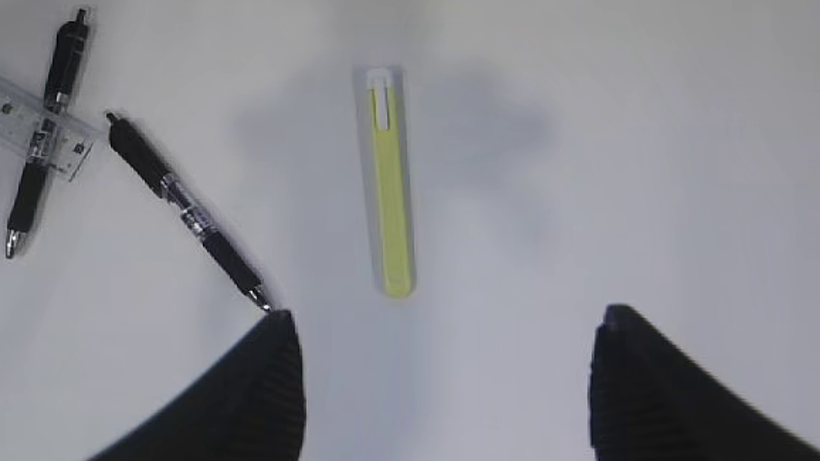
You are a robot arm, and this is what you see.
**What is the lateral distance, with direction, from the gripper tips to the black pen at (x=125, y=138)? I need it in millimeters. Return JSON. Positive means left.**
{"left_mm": 172}

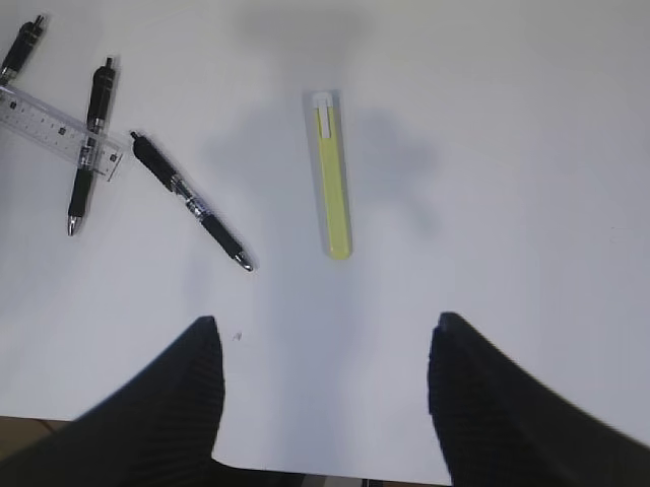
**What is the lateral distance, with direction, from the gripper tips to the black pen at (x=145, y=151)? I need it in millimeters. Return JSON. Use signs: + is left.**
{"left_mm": 134}

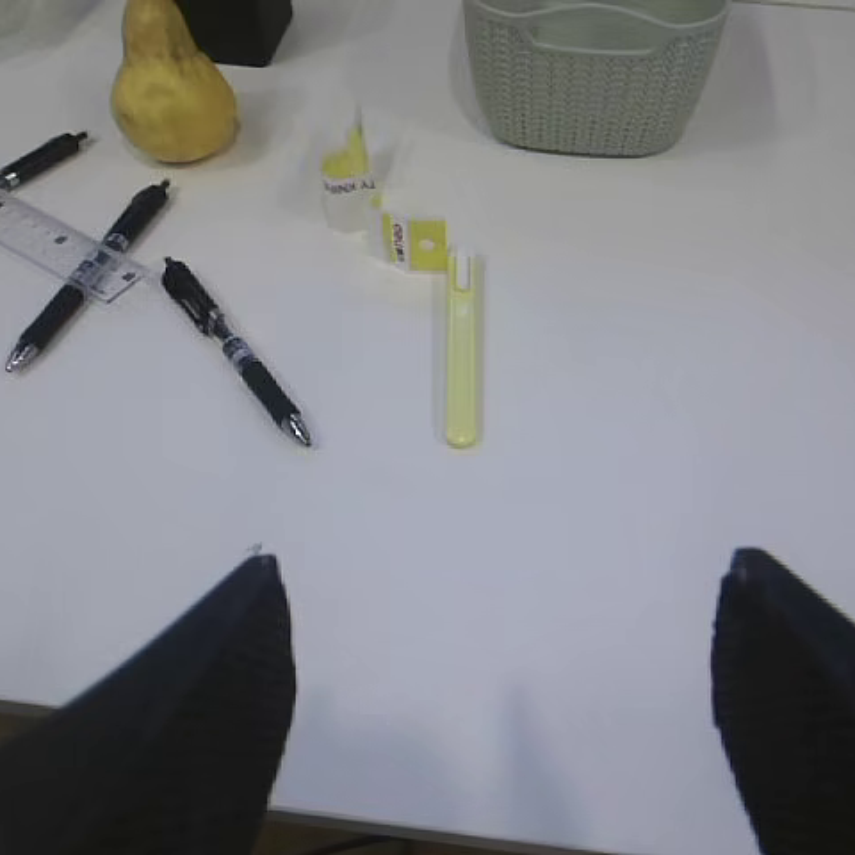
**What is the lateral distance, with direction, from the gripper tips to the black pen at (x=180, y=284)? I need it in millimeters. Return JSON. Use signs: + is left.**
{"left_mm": 156}

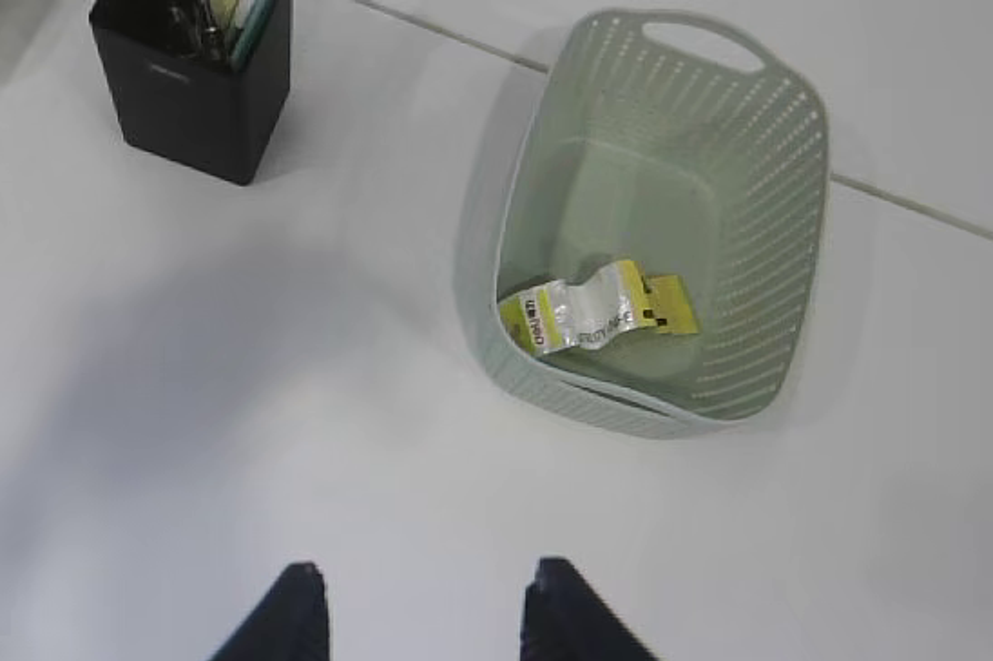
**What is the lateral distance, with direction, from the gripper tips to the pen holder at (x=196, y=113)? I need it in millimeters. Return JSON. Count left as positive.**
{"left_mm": 106}

